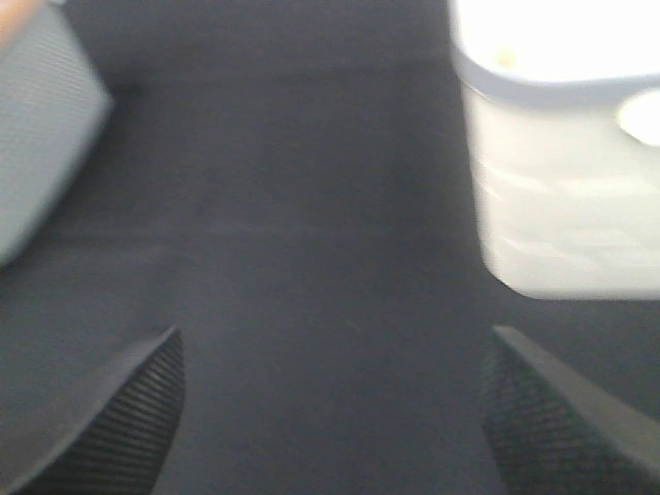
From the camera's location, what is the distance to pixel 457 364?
15.42 inches

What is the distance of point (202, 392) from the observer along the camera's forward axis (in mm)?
419

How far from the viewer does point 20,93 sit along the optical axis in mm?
592

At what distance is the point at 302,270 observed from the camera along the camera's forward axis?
479 mm

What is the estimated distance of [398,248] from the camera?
1.554ft

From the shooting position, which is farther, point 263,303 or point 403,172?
point 403,172

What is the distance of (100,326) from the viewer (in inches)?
19.08

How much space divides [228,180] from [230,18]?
397mm

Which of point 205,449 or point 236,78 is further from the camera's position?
point 236,78

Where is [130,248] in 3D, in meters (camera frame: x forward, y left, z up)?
(0.544, 0.209, -0.020)

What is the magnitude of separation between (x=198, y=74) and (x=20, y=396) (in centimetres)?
47.8

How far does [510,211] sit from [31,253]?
50.2cm

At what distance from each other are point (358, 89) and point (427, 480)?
45.8 cm

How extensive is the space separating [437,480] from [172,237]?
0.345 meters

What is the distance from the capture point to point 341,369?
16.03 inches

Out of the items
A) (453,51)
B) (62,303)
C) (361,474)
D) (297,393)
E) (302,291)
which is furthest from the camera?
(453,51)

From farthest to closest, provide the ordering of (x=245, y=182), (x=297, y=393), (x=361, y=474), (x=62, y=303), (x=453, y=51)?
1. (x=453, y=51)
2. (x=245, y=182)
3. (x=62, y=303)
4. (x=297, y=393)
5. (x=361, y=474)

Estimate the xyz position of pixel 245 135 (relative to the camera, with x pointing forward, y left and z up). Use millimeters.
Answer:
(632, 103, 115)

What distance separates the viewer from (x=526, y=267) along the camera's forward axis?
0.389 m

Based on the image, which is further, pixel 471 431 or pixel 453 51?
pixel 453 51

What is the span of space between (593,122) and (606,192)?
0.060 meters

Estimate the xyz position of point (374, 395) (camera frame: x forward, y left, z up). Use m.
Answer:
(0.389, -0.034, -0.125)

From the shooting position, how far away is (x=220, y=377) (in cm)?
42.4
